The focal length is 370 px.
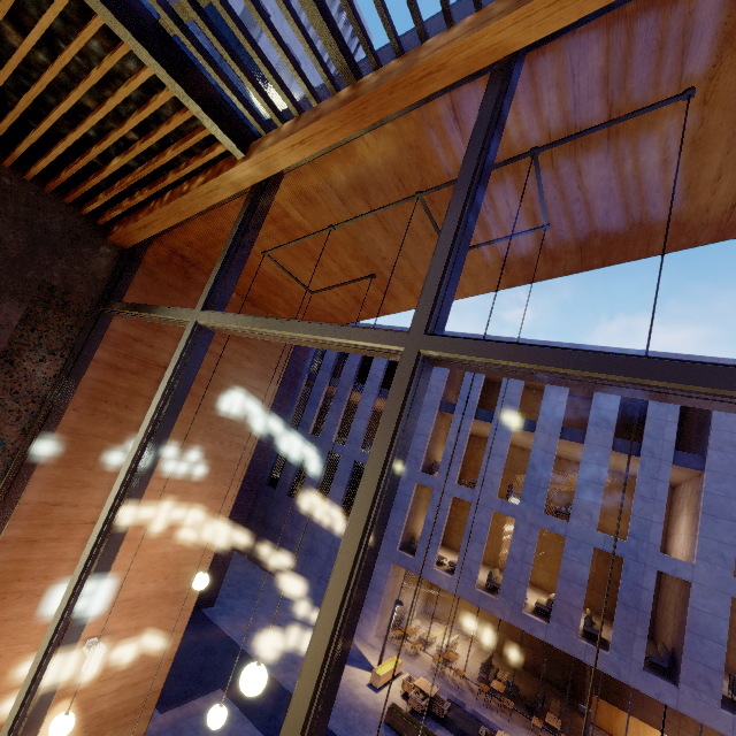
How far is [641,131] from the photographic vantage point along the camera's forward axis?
2.91 meters

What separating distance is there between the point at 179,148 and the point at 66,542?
440 centimetres

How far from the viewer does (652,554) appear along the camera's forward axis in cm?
1370

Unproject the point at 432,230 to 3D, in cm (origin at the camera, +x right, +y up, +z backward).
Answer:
(72, 152, -406)

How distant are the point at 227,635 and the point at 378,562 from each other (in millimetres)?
7376

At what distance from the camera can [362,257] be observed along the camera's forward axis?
179 inches

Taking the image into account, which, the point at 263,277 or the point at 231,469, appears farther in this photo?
the point at 231,469

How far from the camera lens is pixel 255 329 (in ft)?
8.34

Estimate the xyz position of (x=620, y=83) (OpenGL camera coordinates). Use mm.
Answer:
(1789, 2017, -2607)

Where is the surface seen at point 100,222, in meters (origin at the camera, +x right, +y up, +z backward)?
(-2.90, 1.58, -3.99)

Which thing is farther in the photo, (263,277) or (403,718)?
(403,718)

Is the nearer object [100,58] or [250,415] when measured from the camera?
[100,58]

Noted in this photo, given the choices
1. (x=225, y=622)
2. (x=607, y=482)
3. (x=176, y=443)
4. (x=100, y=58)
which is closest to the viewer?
(x=100, y=58)

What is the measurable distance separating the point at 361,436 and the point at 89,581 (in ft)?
63.6

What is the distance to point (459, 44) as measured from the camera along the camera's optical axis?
220 cm

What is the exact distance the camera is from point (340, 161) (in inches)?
131

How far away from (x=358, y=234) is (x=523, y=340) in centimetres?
1680

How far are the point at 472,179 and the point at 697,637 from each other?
1801 cm

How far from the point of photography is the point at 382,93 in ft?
8.17

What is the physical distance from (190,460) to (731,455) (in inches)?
714

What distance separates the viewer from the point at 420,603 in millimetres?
22312

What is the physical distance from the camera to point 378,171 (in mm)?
3408

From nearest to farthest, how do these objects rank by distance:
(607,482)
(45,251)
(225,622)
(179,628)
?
(45,251) → (179,628) → (225,622) → (607,482)
